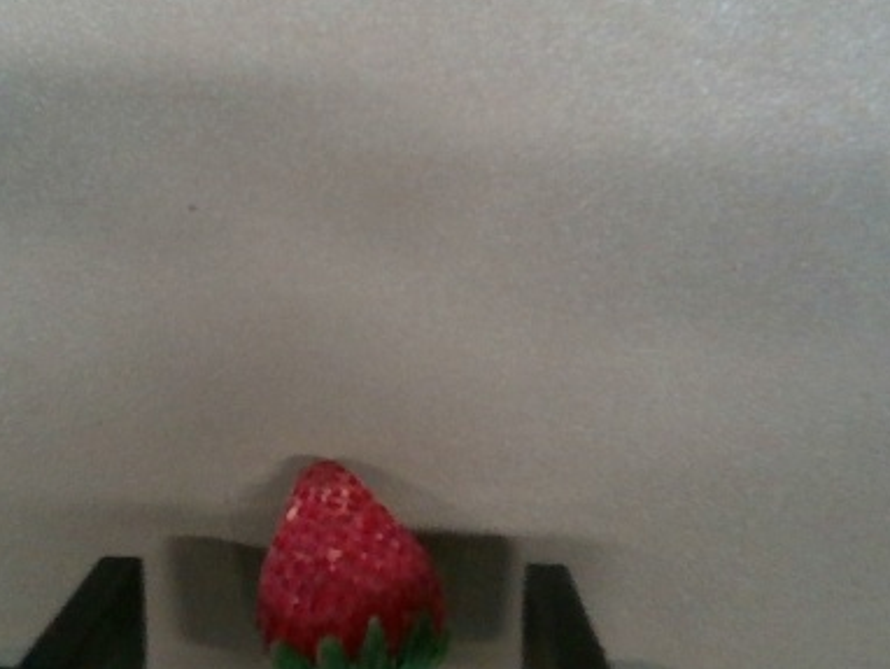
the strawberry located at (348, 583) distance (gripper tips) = 1.3 inches
